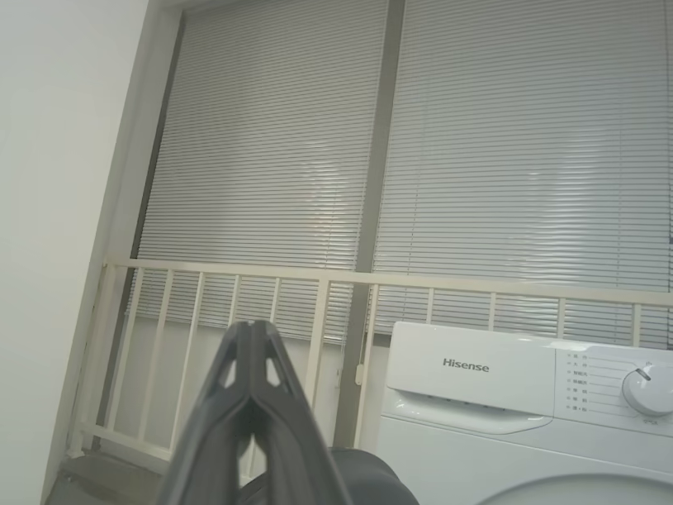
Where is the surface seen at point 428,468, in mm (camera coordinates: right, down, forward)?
(116, 273, 509)

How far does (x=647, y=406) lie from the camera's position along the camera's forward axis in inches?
18.72

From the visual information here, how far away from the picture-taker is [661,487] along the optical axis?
18.17 inches

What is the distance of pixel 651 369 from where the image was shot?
1.607 ft

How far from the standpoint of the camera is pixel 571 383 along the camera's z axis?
50.7 centimetres

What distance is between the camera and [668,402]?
1.552 feet

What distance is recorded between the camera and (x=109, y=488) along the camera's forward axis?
1350 millimetres

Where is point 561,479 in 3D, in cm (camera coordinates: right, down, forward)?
(26.1, 26.5, 48.7)

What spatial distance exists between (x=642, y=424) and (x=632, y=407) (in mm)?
18

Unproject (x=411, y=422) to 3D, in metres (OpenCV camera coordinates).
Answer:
(0.098, 0.223, 0.529)

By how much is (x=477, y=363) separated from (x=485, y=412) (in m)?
0.060

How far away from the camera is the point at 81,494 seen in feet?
4.391

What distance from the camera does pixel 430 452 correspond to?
0.513m

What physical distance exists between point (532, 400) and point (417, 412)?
0.132m

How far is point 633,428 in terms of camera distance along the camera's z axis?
18.73 inches
